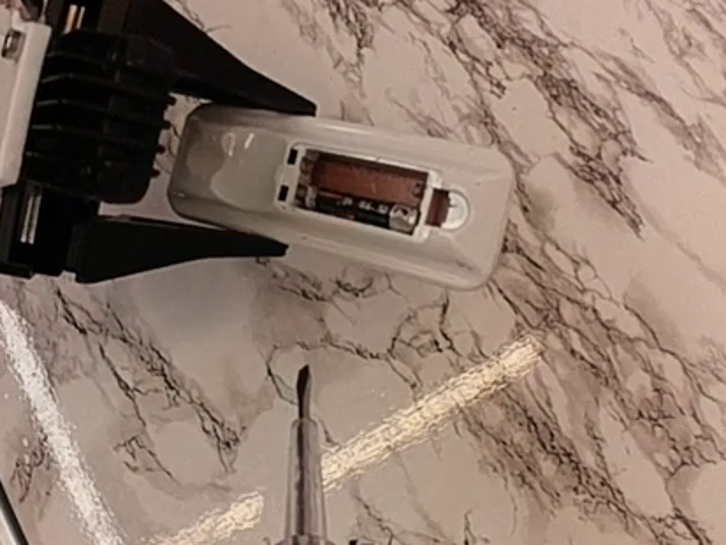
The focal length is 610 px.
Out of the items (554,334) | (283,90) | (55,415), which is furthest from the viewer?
(554,334)

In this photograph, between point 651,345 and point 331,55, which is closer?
point 651,345

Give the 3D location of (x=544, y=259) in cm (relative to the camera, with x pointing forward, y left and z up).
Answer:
(33.2, -10.2, 0.7)

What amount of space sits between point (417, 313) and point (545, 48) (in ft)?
0.695

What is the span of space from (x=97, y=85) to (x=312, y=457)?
0.284 ft

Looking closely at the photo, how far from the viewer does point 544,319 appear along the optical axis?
0.321m

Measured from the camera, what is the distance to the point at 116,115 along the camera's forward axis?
10.7 cm

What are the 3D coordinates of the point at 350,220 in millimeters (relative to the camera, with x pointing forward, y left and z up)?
(207, 4, 18)

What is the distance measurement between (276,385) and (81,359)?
0.332ft

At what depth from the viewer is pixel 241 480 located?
27.5 centimetres

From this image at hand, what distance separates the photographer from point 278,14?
0.366 metres

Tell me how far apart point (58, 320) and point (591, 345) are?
28.7cm

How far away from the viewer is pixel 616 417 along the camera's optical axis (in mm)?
308

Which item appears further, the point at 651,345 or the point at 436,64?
the point at 436,64

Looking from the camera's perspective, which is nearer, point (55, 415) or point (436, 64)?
point (55, 415)

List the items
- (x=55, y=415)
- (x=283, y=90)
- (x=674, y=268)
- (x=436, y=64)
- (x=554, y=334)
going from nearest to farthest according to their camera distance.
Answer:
(x=283, y=90)
(x=55, y=415)
(x=554, y=334)
(x=674, y=268)
(x=436, y=64)

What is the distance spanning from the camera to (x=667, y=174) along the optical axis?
1.194 ft

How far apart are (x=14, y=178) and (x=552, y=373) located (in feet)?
0.903

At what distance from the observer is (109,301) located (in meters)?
0.294

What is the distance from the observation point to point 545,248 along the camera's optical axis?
0.334m

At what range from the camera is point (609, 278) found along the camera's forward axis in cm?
33.4

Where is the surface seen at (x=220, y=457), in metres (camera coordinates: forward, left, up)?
(0.277, 0.067, -0.090)

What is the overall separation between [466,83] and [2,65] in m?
0.301
